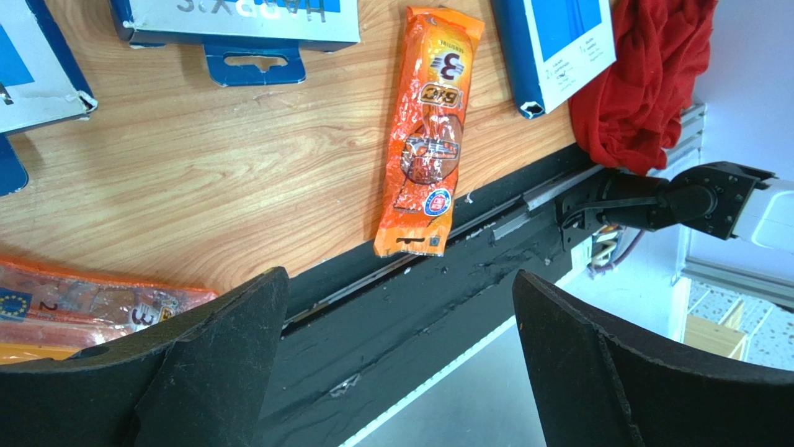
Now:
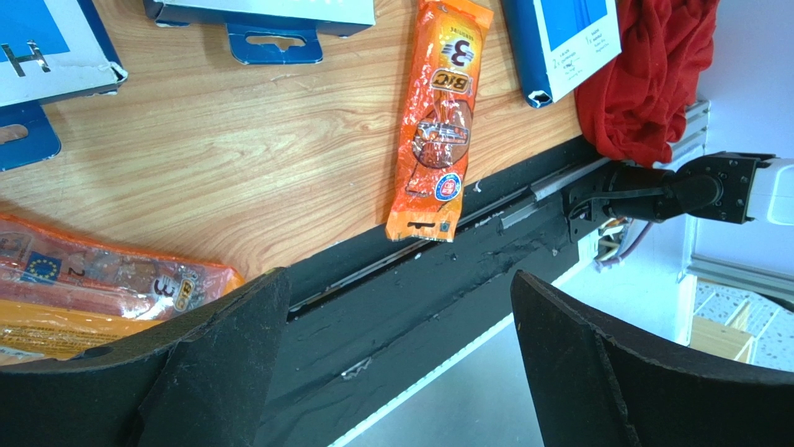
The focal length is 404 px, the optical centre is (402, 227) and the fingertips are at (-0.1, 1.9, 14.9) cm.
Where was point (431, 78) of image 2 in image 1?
[419, 92]
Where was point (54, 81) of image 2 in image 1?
[18, 113]
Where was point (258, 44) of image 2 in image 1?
[238, 65]
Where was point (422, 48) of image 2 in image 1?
[410, 62]
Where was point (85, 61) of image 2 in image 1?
[51, 92]
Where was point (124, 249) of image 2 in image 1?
[99, 278]
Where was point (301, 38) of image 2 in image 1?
[283, 57]
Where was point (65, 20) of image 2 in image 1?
[28, 49]
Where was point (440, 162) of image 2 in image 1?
[429, 178]
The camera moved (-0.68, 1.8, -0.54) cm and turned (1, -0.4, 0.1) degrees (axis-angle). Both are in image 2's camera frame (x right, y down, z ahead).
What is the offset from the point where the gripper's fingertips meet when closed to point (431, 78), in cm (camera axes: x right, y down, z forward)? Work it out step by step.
In image 1: (419, 92)
Lens distortion: small
Corrected for the turn = (419, 92) rotated by (-1, 0.4, -0.1) degrees = (421, 100)
Parallax in y = 100 - 78 = 22 px
Pixels from centre = 100 - 227 = -127 px
Depth = (focal length * move down - pixels from centre * move ahead) / parallax = (404 * 1.8 - (-127) * (-0.54)) / 22 = (727.2 - 68.58) / 22 = 658.62 / 22 = 29.9 cm
Right of the camera = (x - centre x) * depth / focal length = (431 - 402) * 29.9 / 404 = 2.1 cm
Down from the camera = (y - centre y) * depth / focal length = (78 - 227) * 29.9 / 404 = -11.0 cm
From the fingertips = (right, down, depth) - fingertips = (2.1, -11.0, 29.9) - (-0.1, 1.9, 14.9) = (2.2, -12.9, 15.0) cm
Is that point where the fingertips would close? no
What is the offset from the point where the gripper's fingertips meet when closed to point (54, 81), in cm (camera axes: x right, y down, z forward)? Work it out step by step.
In image 1: (18, 113)
Lens distortion: small
Corrected for the turn = (18, 113) rotated by (-1, 0.4, -0.1) degrees = (25, 122)
Parallax in y = 122 - 81 = 41 px
Pixels from centre = 122 - 227 = -105 px
Depth = (focal length * move down - pixels from centre * move ahead) / parallax = (404 * 1.8 - (-105) * (-0.54)) / 41 = (727.2 - 56.7) / 41 = 670.5 / 41 = 16.4 cm
Right of the camera ~ -14.3 cm
Down from the camera ~ -6.0 cm
From the fingertips = (right, down, depth) - fingertips = (-14.3, -6.0, 16.4) - (-0.1, 1.9, 14.9) = (-14.2, -7.9, 1.5) cm
Is that point where the fingertips would close? no
